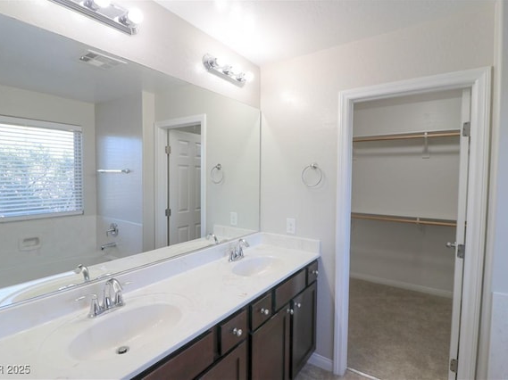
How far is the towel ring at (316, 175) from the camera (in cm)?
210.0
